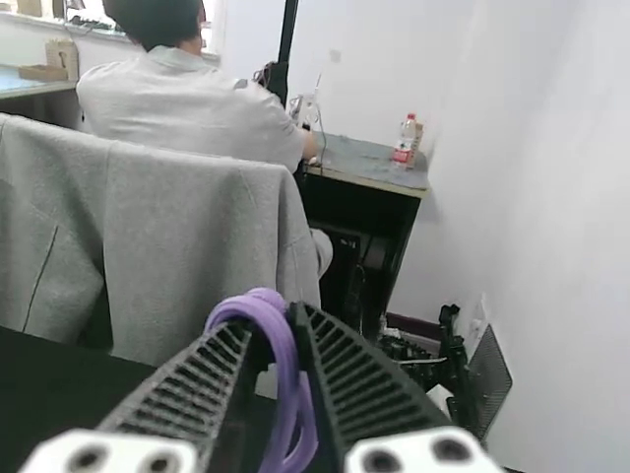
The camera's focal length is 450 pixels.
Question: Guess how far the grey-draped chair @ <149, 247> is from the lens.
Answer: Close to 59.8 centimeters.

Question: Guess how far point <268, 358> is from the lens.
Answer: Close to 12.9 centimeters.

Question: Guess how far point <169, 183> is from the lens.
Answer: Close to 57.7 centimeters.

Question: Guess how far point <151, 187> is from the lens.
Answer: Close to 57.8 centimeters.

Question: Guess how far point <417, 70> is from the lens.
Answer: Close to 168.2 centimeters.

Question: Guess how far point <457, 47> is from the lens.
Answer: Close to 162.6 centimeters.

